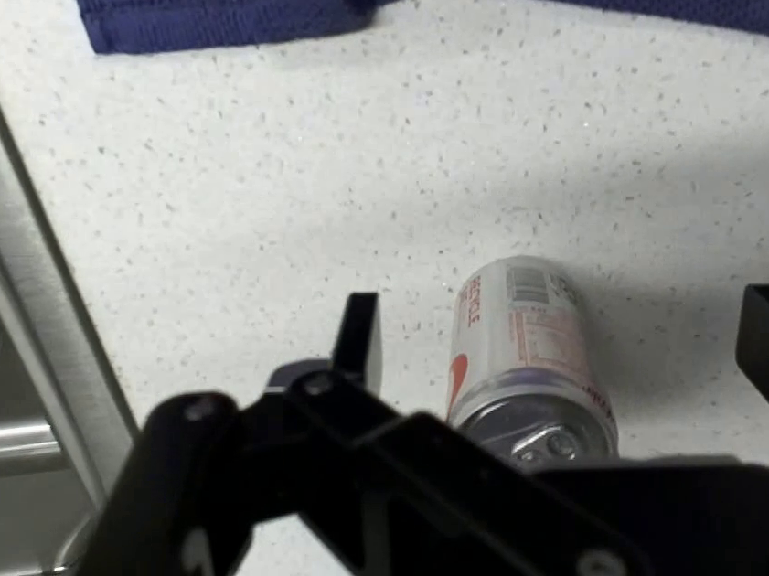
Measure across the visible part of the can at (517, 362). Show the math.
Real size ≈ 5.0 cm
Edges: (449, 370), (588, 354)
Apparent size = √((588 - 449)² + (370 - 354)²) = 140 px
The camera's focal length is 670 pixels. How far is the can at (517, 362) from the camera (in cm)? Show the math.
Depth = focal length × real size / apparent size = 670 × 5.0 / 140 = 23.9 cm
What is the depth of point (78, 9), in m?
0.265
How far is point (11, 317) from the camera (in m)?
0.321
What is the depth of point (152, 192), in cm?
30.0
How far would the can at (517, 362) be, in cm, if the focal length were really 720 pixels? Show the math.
Depth = focal length × real size / apparent size = 720 × 5.0 / 140 = 25.7 cm
